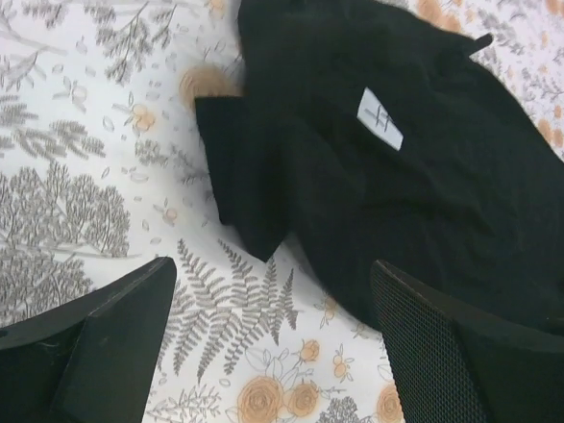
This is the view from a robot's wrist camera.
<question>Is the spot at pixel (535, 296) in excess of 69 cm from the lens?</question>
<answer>No.</answer>
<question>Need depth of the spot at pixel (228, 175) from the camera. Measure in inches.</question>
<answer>10.9</answer>
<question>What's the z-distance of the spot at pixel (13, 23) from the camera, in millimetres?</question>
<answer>217</answer>
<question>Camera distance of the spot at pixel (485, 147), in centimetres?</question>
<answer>44.3</answer>
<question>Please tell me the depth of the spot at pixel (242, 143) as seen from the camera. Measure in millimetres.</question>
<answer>273</answer>
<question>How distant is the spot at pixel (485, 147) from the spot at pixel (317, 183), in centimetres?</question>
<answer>26.5</answer>
